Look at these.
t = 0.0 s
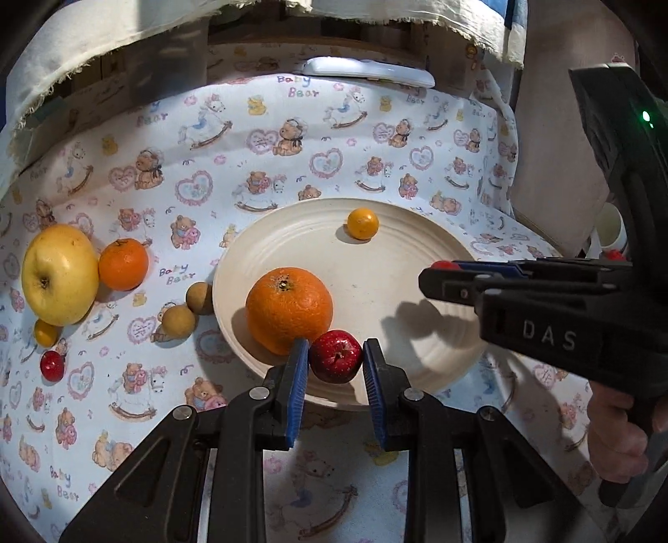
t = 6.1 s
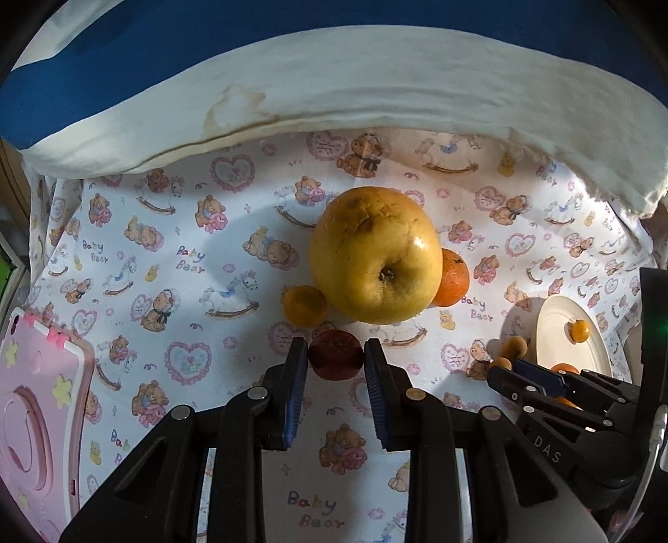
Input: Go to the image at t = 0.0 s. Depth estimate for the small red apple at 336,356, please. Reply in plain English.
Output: The small red apple at 336,356 sits 4.3 inches from the camera.
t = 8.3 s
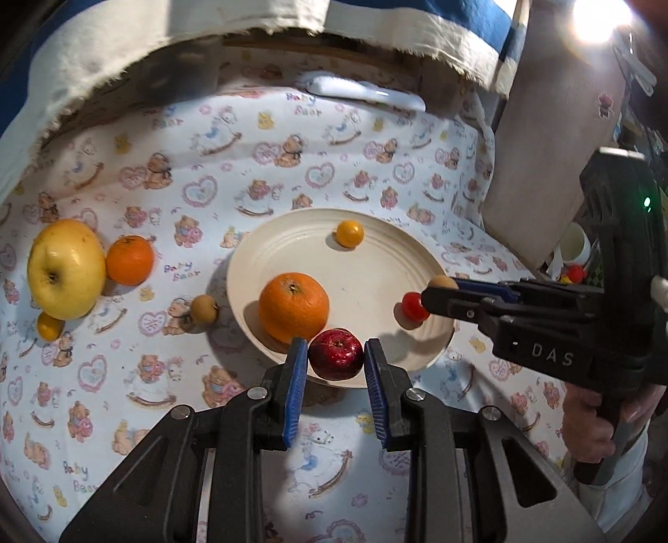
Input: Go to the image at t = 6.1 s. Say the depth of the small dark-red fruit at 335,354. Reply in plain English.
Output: From where the picture was taken, the small dark-red fruit at 335,354 is about 4.8 inches away.
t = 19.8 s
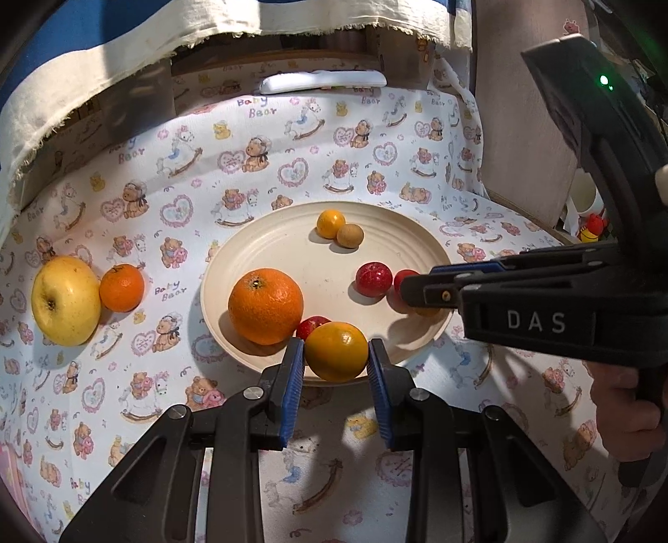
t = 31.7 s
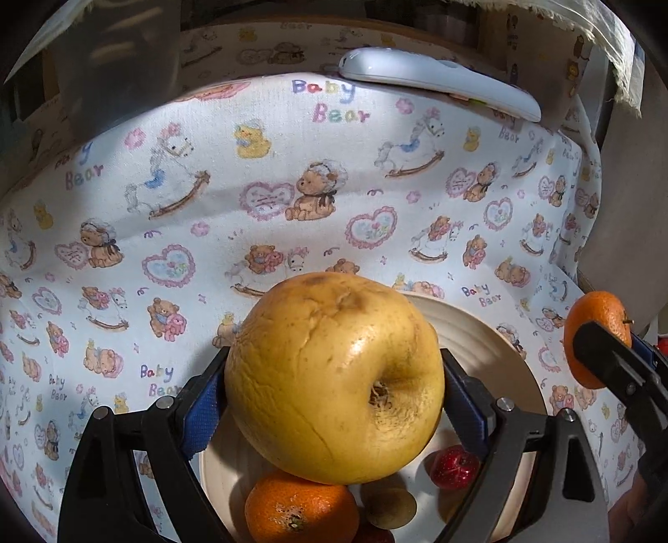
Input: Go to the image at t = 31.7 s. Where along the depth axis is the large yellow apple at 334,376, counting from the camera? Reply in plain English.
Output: The camera sees the large yellow apple at 334,376 at a depth of 2.6 inches.
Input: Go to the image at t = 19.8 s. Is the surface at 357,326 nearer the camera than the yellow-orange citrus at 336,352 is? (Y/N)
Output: N
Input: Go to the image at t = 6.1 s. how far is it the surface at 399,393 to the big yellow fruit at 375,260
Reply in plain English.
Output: The distance of the surface at 399,393 from the big yellow fruit at 375,260 is about 2.8 inches.
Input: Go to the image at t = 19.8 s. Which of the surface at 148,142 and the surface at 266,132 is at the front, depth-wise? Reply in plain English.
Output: Of the two, the surface at 148,142 and the surface at 266,132, the one nearest the camera is the surface at 148,142.
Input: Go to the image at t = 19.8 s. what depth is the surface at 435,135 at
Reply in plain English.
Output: The surface at 435,135 lies at roughly 12.4 inches from the camera.
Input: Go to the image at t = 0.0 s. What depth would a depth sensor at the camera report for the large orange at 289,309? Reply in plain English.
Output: The camera sees the large orange at 289,309 at a depth of 5.0 inches.
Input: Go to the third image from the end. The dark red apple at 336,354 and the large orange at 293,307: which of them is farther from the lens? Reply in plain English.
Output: Ranking the dark red apple at 336,354 and the large orange at 293,307 by depth, the farther comes out as the large orange.
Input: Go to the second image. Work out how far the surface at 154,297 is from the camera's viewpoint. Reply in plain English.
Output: The image puts the surface at 154,297 at a depth of 6.8 inches.
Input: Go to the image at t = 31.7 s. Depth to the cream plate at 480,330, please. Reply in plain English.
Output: From the lens, the cream plate at 480,330 is about 5.8 inches away.
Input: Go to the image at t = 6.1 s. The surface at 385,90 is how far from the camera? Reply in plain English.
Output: Judging by eye, the surface at 385,90 is 2.9 inches from the camera.
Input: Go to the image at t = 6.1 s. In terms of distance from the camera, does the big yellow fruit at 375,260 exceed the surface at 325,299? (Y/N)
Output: N
